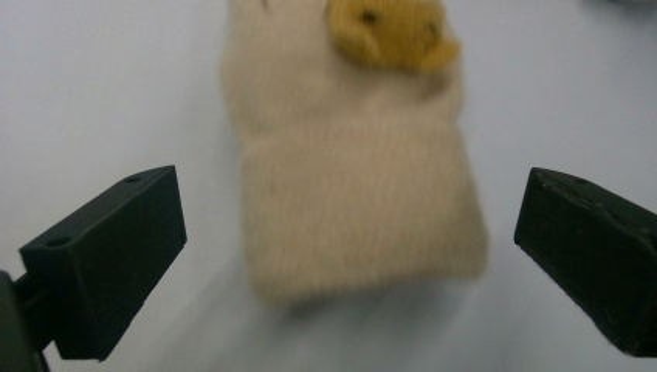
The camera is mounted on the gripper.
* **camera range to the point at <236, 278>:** 5.1 inches.
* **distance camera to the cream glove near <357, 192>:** 4.1 inches.
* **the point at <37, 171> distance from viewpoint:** 5.6 inches.
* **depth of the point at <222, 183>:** 5.7 inches.
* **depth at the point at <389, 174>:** 4.2 inches.
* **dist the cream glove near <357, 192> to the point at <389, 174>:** 0.5 inches.
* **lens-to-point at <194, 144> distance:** 5.9 inches.
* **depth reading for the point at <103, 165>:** 5.7 inches.
